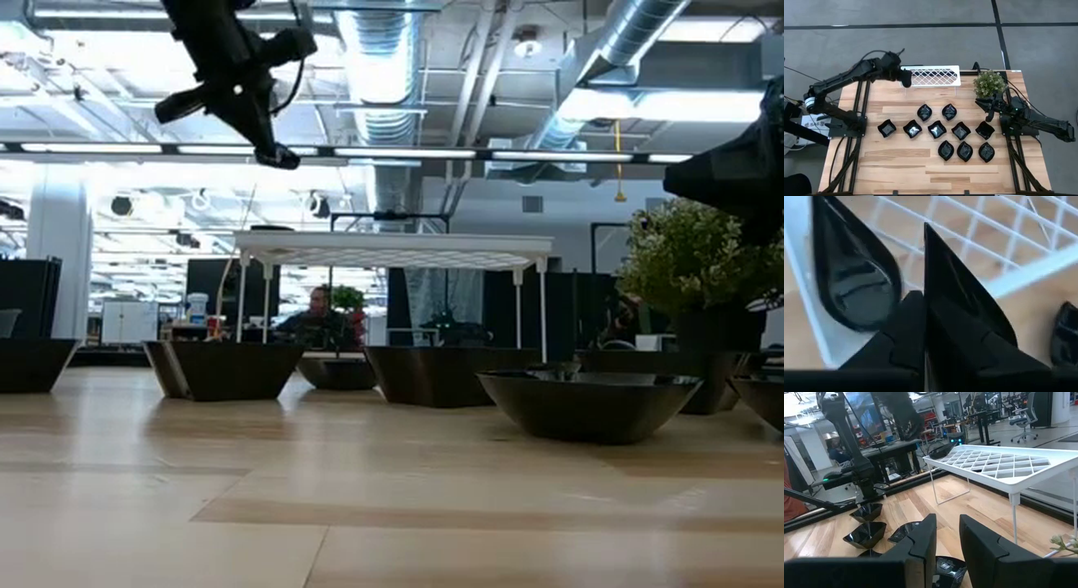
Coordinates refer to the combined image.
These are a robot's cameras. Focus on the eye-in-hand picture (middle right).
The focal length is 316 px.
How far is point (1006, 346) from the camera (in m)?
0.067
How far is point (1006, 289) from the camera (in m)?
0.231
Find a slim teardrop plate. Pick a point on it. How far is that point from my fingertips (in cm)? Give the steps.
Where the fingertips would meet: at (926, 308), depth ≈ 11.0 cm
Slim teardrop plate: at (851, 273), depth ≈ 19.5 cm
Ahead = object depth - fingertip depth = 19.5 - 11.0 = 8.5 cm
Right of the fingertips ≈ -3.8 cm
Down from the fingertips ≈ -0.6 cm
Distance = √(ahead² + right² + down²) = √(8.5² + (-3.8)² + (-0.6)²) = 9.3 cm
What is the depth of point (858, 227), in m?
0.196
